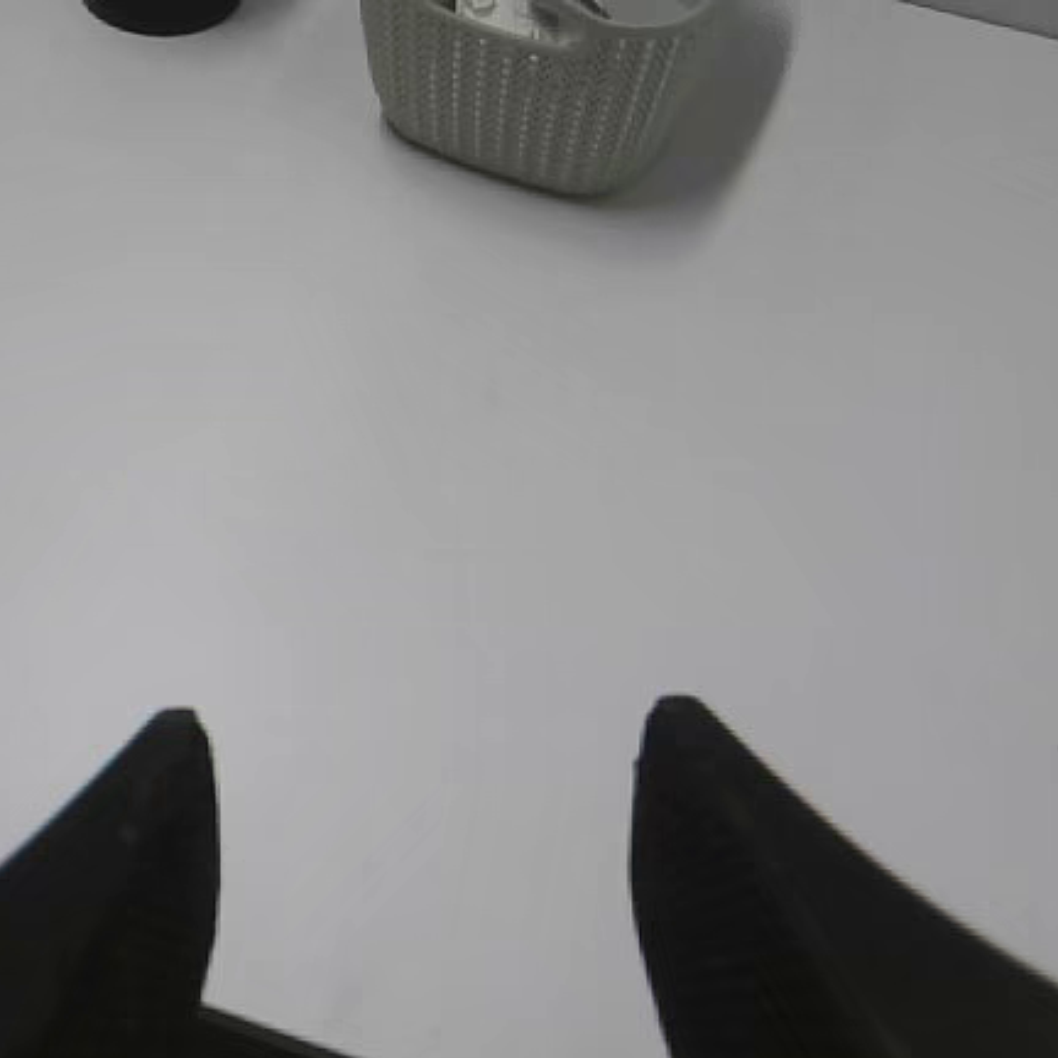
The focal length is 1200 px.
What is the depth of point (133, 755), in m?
0.105
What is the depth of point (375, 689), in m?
0.373
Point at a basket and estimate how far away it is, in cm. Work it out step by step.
Location: (569, 108)
Edge pixels: (380, 97), (682, 97)
Apparent span = 682 − 380 = 302 px
Actual span ≈ 12.6 cm
Distance = focal length × actual span / apparent span = 1200 × 12.6 / 302 = 50.1 cm
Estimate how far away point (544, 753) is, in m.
0.365
